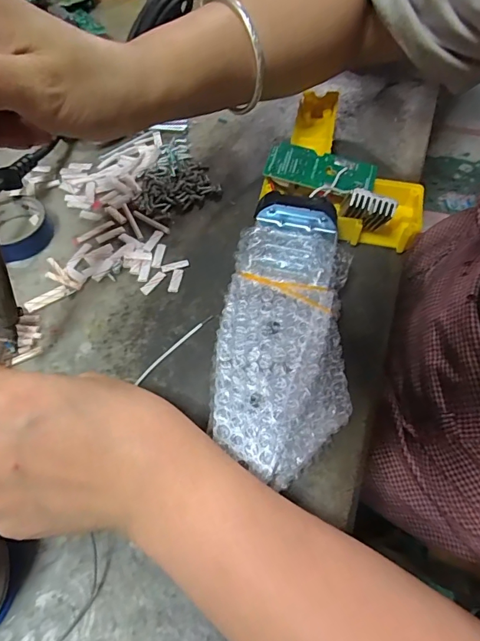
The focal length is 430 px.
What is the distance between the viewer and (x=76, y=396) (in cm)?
18.3

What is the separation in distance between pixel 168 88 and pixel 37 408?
6.88 inches

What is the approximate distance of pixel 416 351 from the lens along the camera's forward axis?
44.4 centimetres

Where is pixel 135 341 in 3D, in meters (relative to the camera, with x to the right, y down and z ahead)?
(-0.069, 0.014, 0.287)

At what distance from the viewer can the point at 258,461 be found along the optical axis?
0.229 m

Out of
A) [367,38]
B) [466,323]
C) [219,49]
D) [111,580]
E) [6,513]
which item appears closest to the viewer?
[6,513]

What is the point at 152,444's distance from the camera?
185 millimetres

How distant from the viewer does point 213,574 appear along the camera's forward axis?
169mm

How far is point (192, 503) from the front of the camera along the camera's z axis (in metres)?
0.175

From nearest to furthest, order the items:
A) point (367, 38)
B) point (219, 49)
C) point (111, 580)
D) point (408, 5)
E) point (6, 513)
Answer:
point (6, 513), point (111, 580), point (219, 49), point (408, 5), point (367, 38)

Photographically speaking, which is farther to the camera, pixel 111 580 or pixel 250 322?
pixel 250 322

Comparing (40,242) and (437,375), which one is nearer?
(40,242)

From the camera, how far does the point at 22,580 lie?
21.5cm

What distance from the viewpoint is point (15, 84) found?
17.5cm

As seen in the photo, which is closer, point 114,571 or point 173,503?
point 173,503

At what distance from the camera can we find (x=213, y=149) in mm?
392

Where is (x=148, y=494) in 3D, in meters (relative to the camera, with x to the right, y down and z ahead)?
(-0.038, 0.072, 0.179)

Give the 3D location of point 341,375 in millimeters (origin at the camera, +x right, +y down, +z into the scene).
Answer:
(59, 32, 253)

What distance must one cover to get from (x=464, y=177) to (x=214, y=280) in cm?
155.2

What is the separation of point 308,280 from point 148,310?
112 millimetres

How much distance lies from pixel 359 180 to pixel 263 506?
0.242m

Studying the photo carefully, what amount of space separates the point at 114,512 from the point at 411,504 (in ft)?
1.175

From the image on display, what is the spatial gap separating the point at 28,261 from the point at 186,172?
0.146 m
